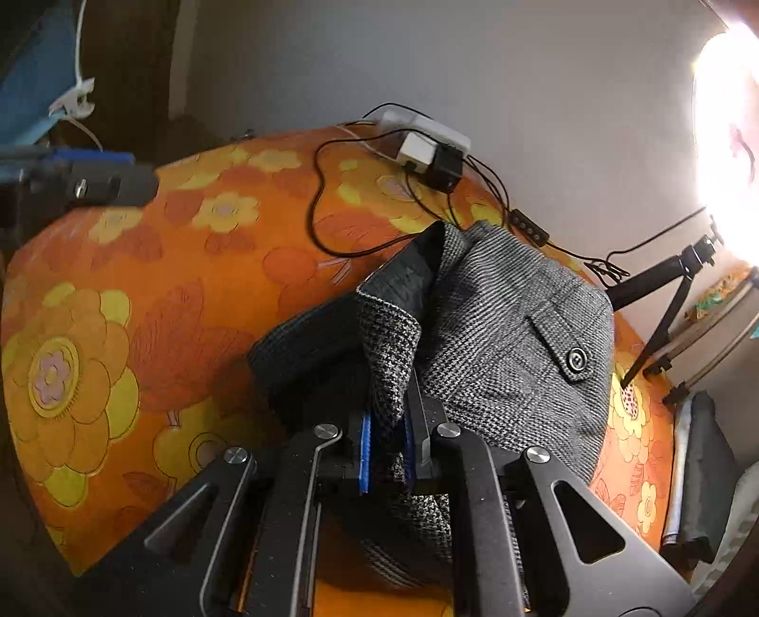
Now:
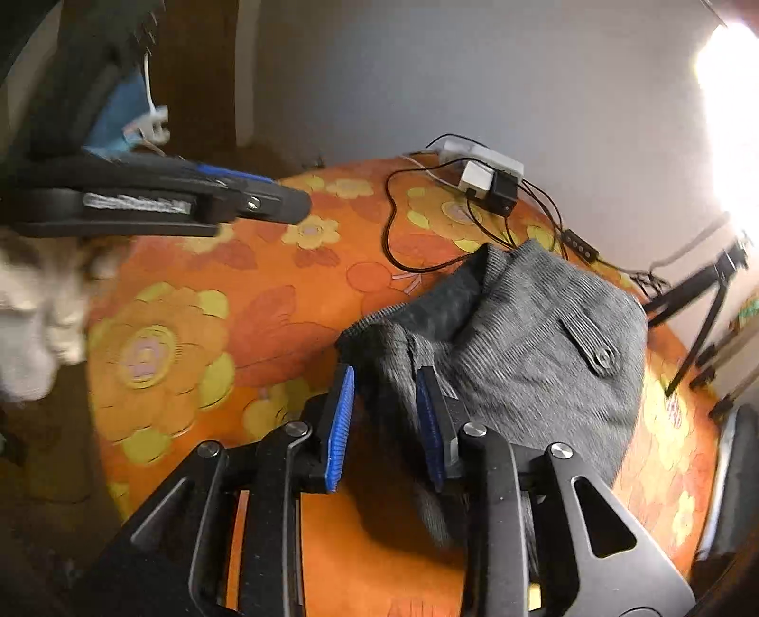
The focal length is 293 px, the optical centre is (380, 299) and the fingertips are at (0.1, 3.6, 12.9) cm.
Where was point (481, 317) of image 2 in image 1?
[446, 318]
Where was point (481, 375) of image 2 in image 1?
[445, 398]
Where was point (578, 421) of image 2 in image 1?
[553, 437]
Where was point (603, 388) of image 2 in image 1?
[575, 394]
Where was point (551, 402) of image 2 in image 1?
[523, 416]
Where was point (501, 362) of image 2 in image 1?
[469, 375]
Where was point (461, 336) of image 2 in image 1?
[424, 349]
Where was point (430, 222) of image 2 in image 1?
[363, 198]
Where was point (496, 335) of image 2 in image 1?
[464, 341]
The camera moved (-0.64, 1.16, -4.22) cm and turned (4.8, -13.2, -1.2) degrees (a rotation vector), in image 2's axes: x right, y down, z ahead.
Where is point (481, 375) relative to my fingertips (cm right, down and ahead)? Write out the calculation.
Match in image 1: (445, 398)
Lens distortion: small
With the camera's turn undone = (445, 398) rotated by (-4.8, 13.2, 1.2) degrees = (522, 438)
Parallax in y = 438 - 375 = 63 px
Pixels from centre = 438 - 299 = 139 px
Depth = (focal length × move down - pixels from centre × move ahead) / parallax = (293 × 1.16 - 139 × (-4.22)) / 63 = (339.88 - (-586.58)) / 63 = 926.46 / 63 = 14.7 cm
Right of the camera ≈ 5.4 cm
Down from the camera ≈ 4.1 cm
From the fingertips = (right, down, depth) - fingertips = (5.4, 4.1, 14.7) - (0.1, 3.6, 12.9) = (5.3, 0.5, 1.8) cm
Is that point where the fingertips would close? no
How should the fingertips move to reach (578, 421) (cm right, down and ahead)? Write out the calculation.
Match in image 1: (553, 437)
Lens distortion: too large to triangulate
Estimated depth ≈ 13.6 cm
Right of the camera ≈ 12.0 cm
Down from the camera ≈ 7.4 cm
From the fingertips = (right, down, depth) - fingertips = (12.0, 7.4, 13.6) - (0.1, 3.6, 12.9) = (11.9, 3.8, 0.7) cm
Is that point where the fingertips would close? no
